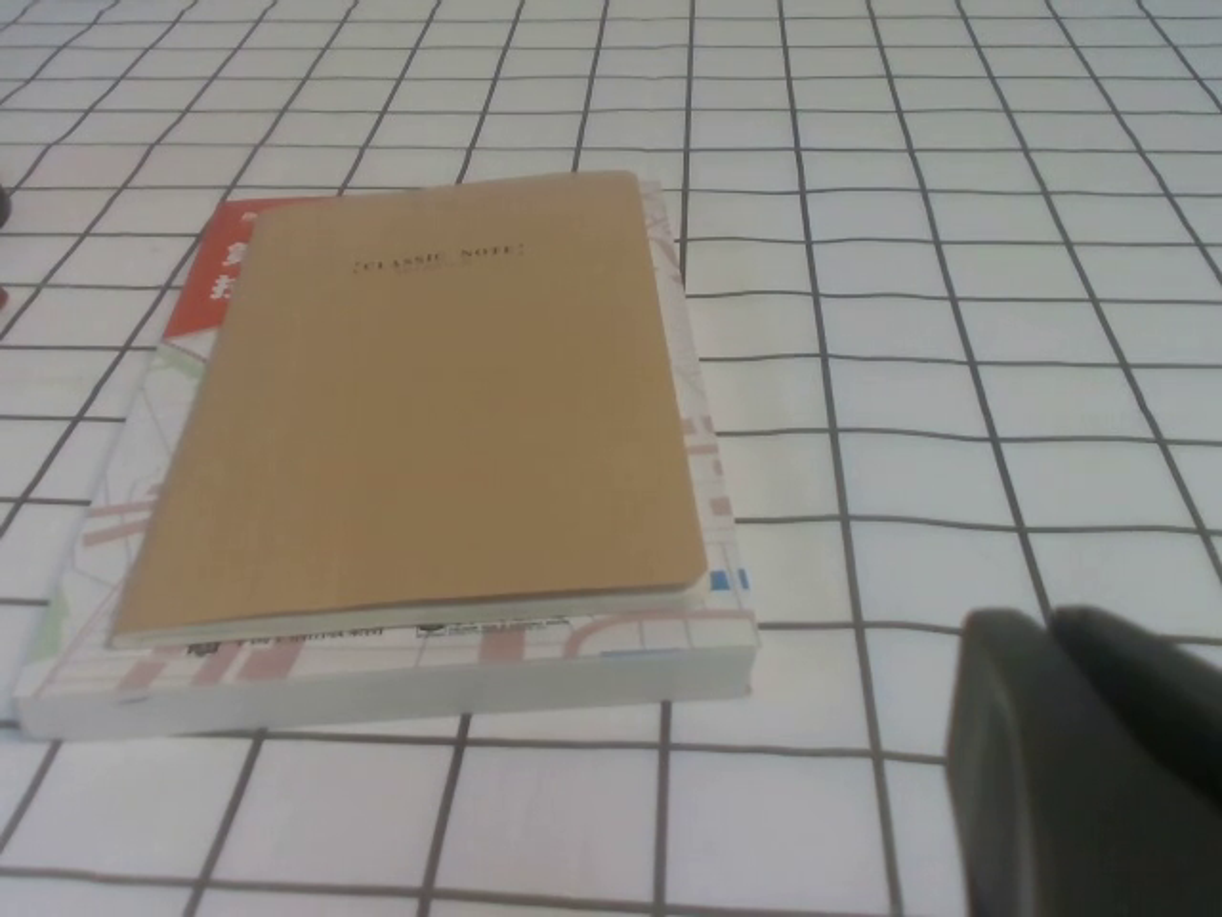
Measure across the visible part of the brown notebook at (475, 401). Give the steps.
True span ≈ 14.2 cm
Edge pixels: (189, 422), (672, 387)
Span in the image = √((672 - 189)² + (422 - 387)²) = 484 px
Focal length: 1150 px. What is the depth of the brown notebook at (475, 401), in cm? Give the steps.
Distance = focal length · true span / span in the image = 1150 · 14.2 / 484 = 33.7 cm
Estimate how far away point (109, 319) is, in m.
0.426
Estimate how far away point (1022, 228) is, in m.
0.452
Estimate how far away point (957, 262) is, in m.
0.434
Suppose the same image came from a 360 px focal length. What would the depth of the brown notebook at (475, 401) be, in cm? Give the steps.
Distance = focal length · true span / span in the image = 360 · 14.2 / 484 = 10.6 cm
